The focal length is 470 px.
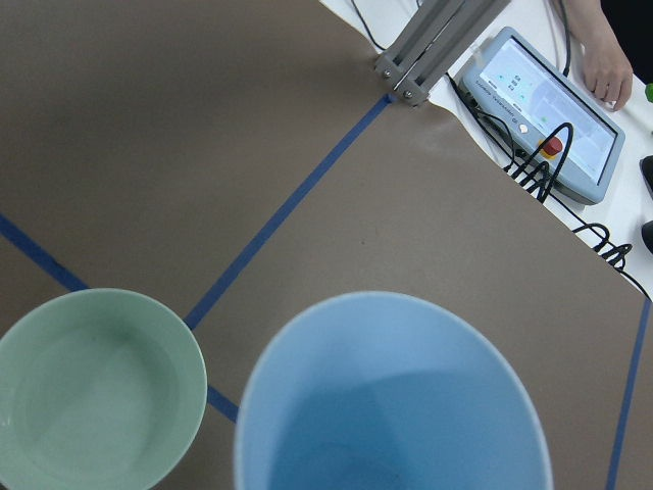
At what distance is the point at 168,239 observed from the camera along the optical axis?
14.15 inches

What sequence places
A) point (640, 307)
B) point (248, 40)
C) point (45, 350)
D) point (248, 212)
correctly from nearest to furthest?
1. point (45, 350)
2. point (248, 212)
3. point (248, 40)
4. point (640, 307)

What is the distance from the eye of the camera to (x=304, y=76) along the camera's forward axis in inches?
18.94

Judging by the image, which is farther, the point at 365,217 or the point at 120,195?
the point at 365,217

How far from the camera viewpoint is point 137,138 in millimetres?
381

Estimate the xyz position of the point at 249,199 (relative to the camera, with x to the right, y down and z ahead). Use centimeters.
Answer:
(-6.6, -3.7, 40.1)

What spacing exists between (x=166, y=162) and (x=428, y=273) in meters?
0.253

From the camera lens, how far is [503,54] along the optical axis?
2.552ft

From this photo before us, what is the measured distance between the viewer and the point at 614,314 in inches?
20.87

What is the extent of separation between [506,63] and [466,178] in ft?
1.193

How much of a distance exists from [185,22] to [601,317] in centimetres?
53.1

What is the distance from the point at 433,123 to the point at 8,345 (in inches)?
17.49

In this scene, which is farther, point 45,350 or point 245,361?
point 245,361

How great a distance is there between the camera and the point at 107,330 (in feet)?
1.012

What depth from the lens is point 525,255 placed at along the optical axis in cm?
51.0

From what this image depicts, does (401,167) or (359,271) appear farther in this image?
(401,167)

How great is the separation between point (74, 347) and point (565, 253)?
1.633ft

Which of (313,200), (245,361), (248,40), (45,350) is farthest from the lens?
(248,40)

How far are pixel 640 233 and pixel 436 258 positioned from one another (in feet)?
1.747

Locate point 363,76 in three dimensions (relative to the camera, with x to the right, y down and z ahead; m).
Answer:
(0.040, -0.182, 0.513)

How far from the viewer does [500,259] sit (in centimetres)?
49.2

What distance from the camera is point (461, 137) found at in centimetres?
54.1

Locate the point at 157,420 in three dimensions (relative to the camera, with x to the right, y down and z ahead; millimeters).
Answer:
(-108, 113, 301)
